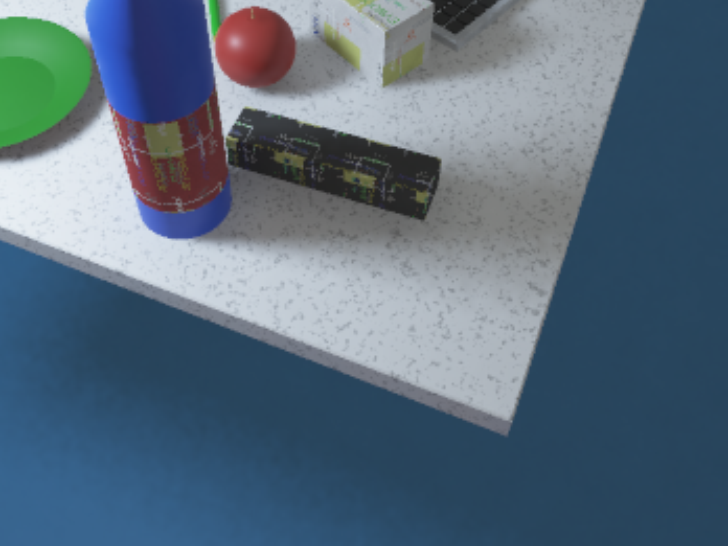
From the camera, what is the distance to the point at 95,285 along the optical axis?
179.0 cm

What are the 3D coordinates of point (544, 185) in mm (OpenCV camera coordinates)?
(170, -83, 848)

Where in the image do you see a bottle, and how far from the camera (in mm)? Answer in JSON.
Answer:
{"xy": [160, 80], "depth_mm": 636}

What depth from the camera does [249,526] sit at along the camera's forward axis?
153.9 centimetres

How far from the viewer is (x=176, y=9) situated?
0.607 metres

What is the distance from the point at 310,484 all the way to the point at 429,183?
0.918m

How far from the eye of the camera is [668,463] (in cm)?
162.9

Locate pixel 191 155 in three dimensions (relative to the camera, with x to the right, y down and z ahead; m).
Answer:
(-0.141, -0.095, 0.714)

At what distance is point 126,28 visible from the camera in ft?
1.969

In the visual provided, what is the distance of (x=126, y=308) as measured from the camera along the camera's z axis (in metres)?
1.763

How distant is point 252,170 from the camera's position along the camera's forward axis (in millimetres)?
845

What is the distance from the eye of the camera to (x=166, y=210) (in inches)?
30.10

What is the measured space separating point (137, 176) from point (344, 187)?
0.191m

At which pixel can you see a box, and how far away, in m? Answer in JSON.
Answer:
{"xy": [333, 162], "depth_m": 0.805}
